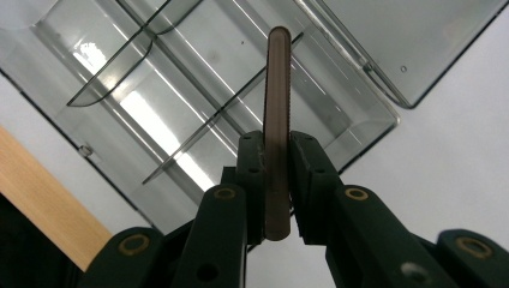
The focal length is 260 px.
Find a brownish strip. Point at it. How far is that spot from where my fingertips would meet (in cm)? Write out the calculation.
Where the fingertips would meet: pixel (274, 159), depth ≈ 11.2 cm
Brownish strip: pixel (276, 118), depth ≈ 9.0 cm
Ahead = object depth - fingertip depth = 9.0 - 11.2 = -2.2 cm
Right of the fingertips ≈ -0.1 cm
Down from the fingertips ≈ -1.5 cm
Total distance = sqrt(ahead^2 + right^2 + down^2) = sqrt((-2.2)^2 + (-0.1)^2 + (-1.5)^2) = 2.7 cm
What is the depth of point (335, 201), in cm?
6.9
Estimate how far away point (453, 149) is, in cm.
16.4
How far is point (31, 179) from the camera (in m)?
0.189
